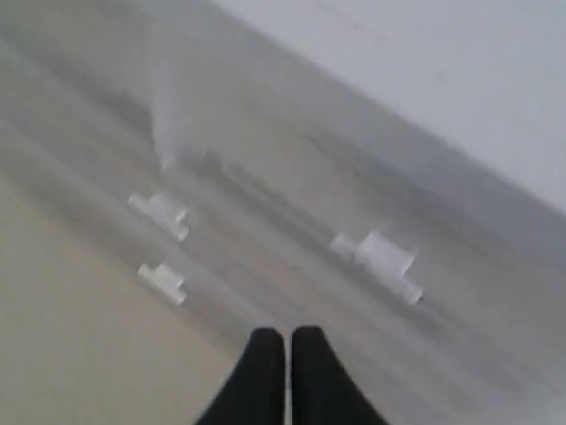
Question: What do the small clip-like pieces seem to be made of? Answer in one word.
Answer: Plastic

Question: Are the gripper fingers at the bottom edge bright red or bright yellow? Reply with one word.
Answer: Black

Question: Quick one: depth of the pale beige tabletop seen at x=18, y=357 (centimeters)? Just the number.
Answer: 33.1

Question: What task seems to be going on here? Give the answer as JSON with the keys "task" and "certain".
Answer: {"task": "possibly moving the gripper near a pale structure with small fittings", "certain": false}

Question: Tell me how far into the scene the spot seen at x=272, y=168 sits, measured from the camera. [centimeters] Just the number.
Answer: 21.5

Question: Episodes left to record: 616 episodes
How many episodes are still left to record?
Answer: 616 episodes

